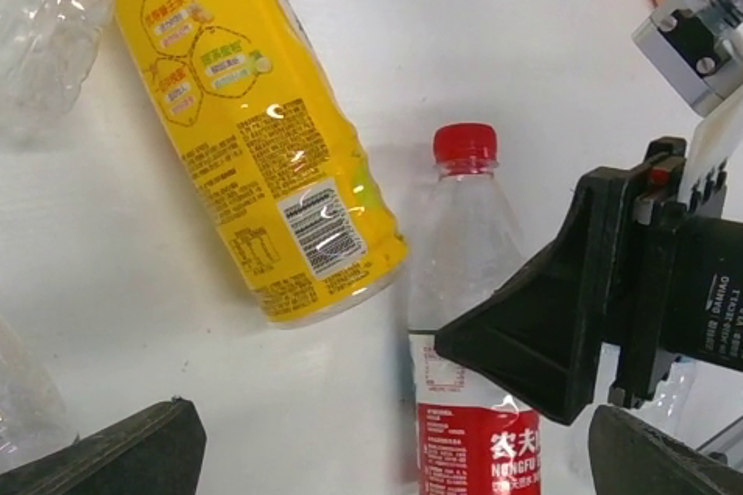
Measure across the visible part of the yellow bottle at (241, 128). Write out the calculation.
True span ≈ 5.9 cm
Edge pixels: (183, 159), (327, 85)
Span in the image = √((327 − 183)² + (159 − 85)²) = 162 px
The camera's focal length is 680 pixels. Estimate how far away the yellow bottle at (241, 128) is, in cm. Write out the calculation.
Depth = focal length × true span / span in the image = 680 × 5.9 / 162 = 24.8 cm
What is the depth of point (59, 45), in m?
0.196
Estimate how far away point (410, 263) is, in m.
0.360
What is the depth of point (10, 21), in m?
0.185
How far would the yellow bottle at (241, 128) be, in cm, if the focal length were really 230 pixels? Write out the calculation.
Depth = focal length × true span / span in the image = 230 × 5.9 / 162 = 8.4 cm
